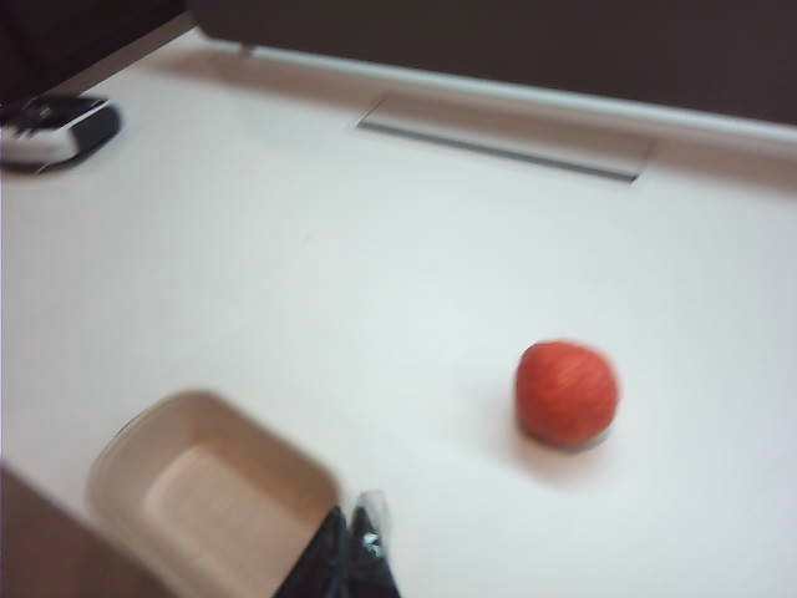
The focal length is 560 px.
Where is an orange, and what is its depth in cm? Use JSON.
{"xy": [567, 393], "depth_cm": 38.2}
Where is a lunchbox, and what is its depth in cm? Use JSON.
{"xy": [206, 492], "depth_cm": 42.8}
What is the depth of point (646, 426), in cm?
42.8
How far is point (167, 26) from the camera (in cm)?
293.9
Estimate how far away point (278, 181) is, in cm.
71.6
